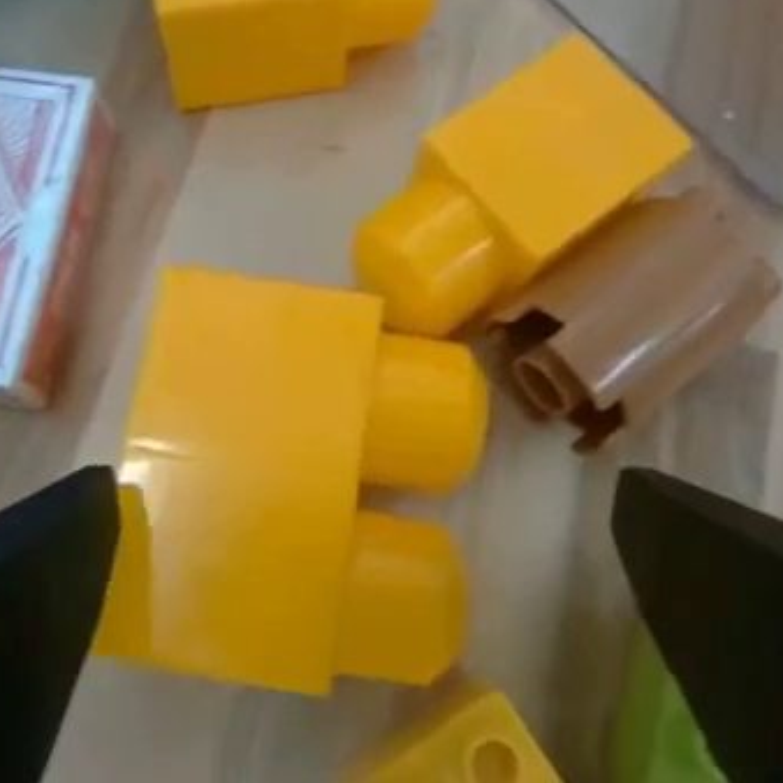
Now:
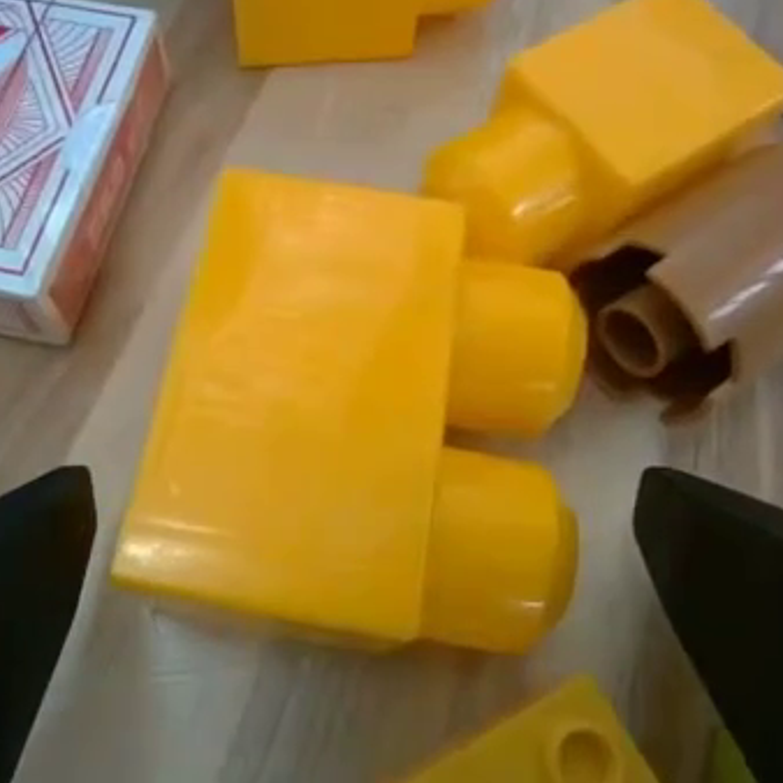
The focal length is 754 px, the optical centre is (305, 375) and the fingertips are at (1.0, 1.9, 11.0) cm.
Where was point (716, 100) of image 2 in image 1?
[612, 169]
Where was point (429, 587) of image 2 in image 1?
[339, 644]
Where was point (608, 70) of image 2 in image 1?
[516, 141]
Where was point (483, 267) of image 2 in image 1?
[398, 343]
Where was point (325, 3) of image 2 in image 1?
[256, 53]
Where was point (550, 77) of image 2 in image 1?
[461, 156]
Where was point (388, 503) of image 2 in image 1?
[309, 578]
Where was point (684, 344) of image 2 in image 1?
[582, 398]
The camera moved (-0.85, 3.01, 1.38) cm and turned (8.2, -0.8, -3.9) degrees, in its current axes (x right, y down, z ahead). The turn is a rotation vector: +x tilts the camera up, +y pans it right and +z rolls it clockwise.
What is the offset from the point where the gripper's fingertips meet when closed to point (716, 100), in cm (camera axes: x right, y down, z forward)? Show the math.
Match in image 1: (612, 169)
Lens distortion: small
Without the rotation = (612, 169) rotated by (-8.2, 0.8, 3.9) degrees = (626, 301)
Disparity in y = 301 − 100 = 201 px
Pixels from centre = 301 − 375 = -74 px
Depth = (focal length × move down − pixels from centre × move ahead) / disparity = (754 × 3.01 − (-74) × 1.38) / 201 = (2269.54 − (-102.12)) / 201 = 2371.66 / 201 = 11.8 cm
Right of the camera = (x − centre x) × depth / focal length = (716 − 305) × 11.8 / 754 = 6.4 cm
Down from the camera = (y − centre y) × depth / focal length = (100 − 375) × 11.8 / 754 = -4.3 cm
Offset = (right, down, depth) − fingertips = (6.4, -4.3, 11.8) − (1.0, 1.9, 11.0) = (5.4, -6.2, 0.8) cm
Between the fingers? no
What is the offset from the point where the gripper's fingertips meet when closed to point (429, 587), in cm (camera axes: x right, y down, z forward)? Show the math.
Match in image 1: (339, 644)
Lens distortion: small
Without the rotation = (339, 644) rotated by (-8.2, 0.8, 3.9) degrees = (329, 775)
Disparity in y = 775 − 587 = 188 px
Pixels from centre = 775 − 375 = 400 px
Depth = (focal length × move down − pixels from centre × move ahead) / disparity = (754 × 3.01 − 400 × 1.38) / 188 = (2269.54 − 552) / 188 = 1717.54 / 188 = 9.1 cm
Right of the camera = (x − centre x) × depth / focal length = (429 − 305) × 9.1 / 754 = 1.5 cm
Down from the camera = (y − centre y) × depth / focal length = (587 − 375) × 9.1 / 754 = 2.6 cm
Offset = (right, down, depth) − fingertips = (1.5, 2.6, 9.1) − (1.0, 1.9, 11.0) = (0.5, 0.7, -1.9) cm
Between the fingers? yes
